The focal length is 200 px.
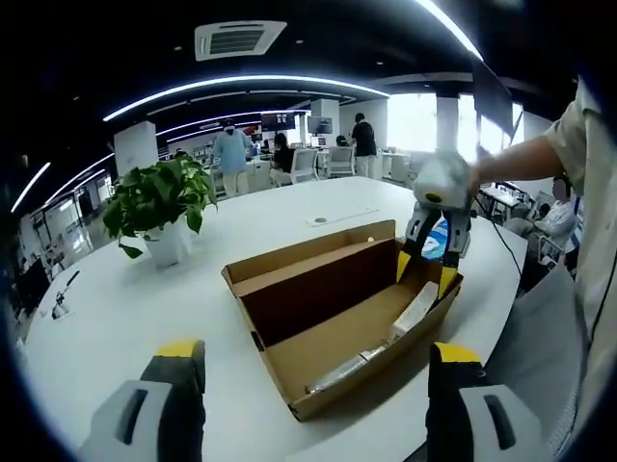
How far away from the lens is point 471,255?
1.478ft

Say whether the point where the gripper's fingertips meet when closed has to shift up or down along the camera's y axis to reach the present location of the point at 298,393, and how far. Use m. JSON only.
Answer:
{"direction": "down", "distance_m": 0.125}

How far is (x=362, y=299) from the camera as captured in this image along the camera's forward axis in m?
0.347

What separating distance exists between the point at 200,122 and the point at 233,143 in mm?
4126

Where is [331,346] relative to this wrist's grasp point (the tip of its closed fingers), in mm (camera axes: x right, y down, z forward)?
(21, 86, 143)

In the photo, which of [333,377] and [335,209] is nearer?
[333,377]

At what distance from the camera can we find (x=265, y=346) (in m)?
0.269

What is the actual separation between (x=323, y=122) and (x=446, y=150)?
380.8 cm

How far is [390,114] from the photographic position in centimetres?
428.7

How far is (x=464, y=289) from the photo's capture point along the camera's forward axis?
1.131 ft

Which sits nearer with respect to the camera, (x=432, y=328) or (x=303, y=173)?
(x=432, y=328)

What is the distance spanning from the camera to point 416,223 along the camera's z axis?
0.926ft

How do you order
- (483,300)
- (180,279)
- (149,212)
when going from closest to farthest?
(483,300) → (149,212) → (180,279)

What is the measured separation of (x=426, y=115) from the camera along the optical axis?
3530 mm

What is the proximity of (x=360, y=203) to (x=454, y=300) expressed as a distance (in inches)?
22.84

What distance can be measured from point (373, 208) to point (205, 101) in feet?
18.036

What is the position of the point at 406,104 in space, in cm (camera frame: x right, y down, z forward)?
(224.9, -377.5, 381.4)

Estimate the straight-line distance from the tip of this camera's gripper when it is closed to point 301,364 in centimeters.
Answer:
15.9

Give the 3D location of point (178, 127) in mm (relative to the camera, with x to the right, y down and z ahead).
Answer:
(-4112, -3672, 4076)

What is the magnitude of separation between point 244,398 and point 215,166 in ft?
9.913

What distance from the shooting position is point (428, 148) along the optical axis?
3805 millimetres

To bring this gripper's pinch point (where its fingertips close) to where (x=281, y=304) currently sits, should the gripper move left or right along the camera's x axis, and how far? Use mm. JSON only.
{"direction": "left", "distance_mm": 50}

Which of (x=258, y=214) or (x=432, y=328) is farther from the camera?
(x=258, y=214)

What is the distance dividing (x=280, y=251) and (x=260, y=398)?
0.947ft

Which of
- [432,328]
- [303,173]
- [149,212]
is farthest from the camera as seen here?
[303,173]

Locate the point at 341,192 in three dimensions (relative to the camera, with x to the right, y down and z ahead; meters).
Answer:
(0.117, -0.299, 0.980)

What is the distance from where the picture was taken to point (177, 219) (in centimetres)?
43.3
